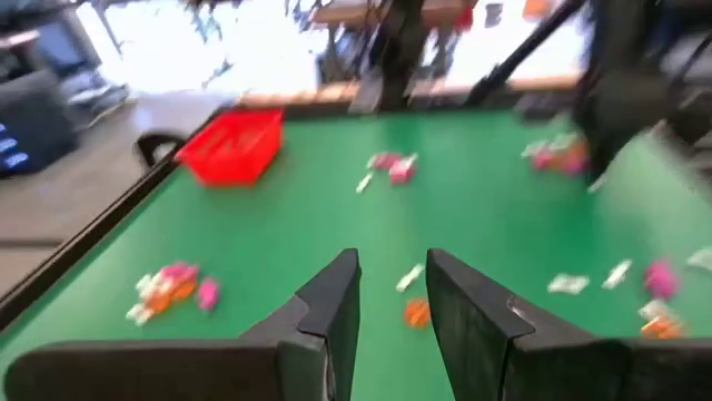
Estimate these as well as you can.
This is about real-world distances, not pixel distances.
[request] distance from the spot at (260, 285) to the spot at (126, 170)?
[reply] Around 238.6 cm, point to point.
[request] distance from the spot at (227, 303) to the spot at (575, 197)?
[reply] Around 39.3 cm, point to point.
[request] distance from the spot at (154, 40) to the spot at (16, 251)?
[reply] Around 226.7 cm, point to point.
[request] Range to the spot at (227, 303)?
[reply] 35.1 cm or so.
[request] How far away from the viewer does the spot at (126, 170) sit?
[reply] The spot at (126, 170) sits about 228.3 cm away.
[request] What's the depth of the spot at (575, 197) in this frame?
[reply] It's 40.7 cm away.
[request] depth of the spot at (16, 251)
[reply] About 169.8 cm.
